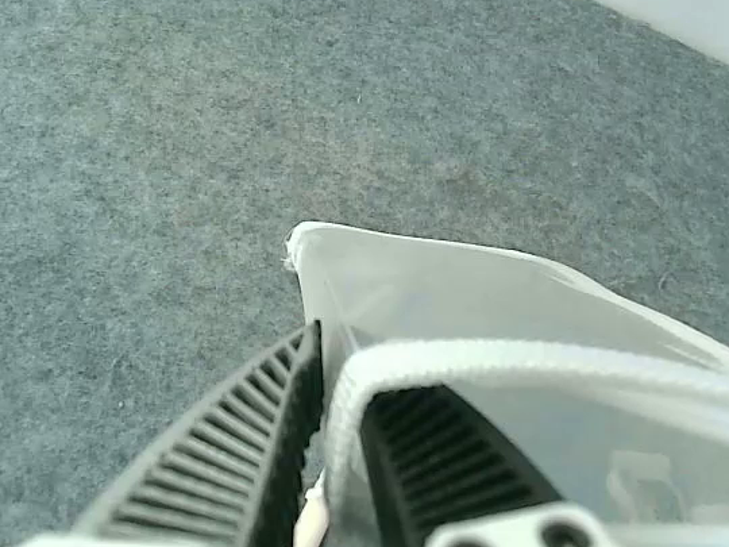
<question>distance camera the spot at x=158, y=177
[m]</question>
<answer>0.338</answer>
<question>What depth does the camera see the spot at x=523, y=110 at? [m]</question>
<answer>0.399</answer>
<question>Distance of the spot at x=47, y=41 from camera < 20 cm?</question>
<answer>No.</answer>
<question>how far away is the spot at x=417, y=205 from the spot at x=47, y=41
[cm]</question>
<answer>23.3</answer>
